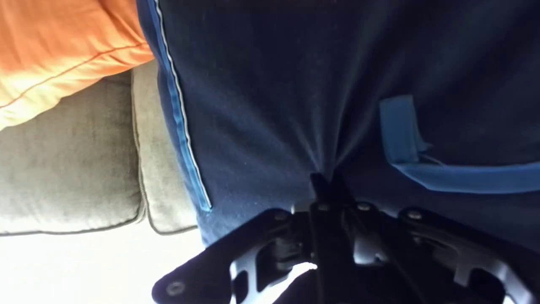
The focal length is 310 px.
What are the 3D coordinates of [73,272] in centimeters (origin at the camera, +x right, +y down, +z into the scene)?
(-38.8, 23.1, 60.5)

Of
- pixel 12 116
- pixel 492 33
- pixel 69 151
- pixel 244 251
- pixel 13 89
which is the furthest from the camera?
pixel 69 151

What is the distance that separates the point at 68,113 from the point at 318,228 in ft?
1.93

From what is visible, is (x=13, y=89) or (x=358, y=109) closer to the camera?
(x=358, y=109)

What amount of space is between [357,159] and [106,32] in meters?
0.40

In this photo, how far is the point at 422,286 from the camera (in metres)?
0.08

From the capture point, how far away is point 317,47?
0.15 metres

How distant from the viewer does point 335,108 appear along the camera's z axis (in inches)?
5.83

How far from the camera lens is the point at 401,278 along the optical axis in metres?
0.09

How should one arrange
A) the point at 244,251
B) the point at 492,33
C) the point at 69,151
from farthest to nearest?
the point at 69,151 → the point at 492,33 → the point at 244,251

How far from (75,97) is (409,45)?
22.67 inches

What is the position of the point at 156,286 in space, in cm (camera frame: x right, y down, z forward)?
(-3.1, 3.6, 8.4)

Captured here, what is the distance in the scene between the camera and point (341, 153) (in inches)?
5.90

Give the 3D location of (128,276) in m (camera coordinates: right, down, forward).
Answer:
(-0.284, 0.243, 0.614)

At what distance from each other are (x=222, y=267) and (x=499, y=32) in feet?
0.52

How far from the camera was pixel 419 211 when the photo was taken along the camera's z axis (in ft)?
0.40

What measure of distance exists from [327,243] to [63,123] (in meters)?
0.60

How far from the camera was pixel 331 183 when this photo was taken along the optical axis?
0.16 metres

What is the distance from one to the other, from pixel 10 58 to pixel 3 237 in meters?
0.37

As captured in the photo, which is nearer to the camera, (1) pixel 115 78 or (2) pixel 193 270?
(2) pixel 193 270

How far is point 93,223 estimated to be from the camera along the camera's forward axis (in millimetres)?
574

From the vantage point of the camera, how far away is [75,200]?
1.838ft

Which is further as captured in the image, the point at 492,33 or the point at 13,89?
the point at 13,89
